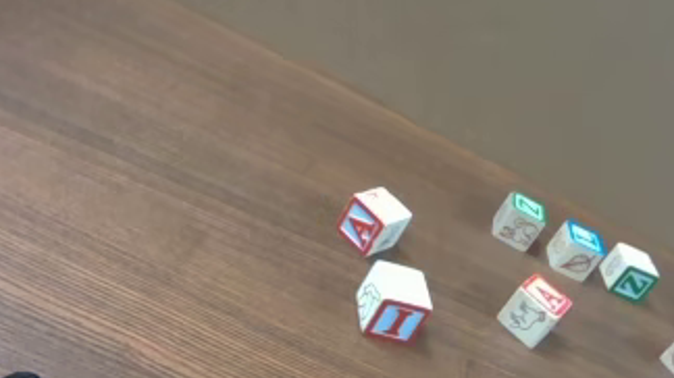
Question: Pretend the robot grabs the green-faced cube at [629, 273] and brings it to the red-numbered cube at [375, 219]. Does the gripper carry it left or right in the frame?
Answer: left

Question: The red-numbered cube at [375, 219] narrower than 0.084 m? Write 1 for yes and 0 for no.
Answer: 1

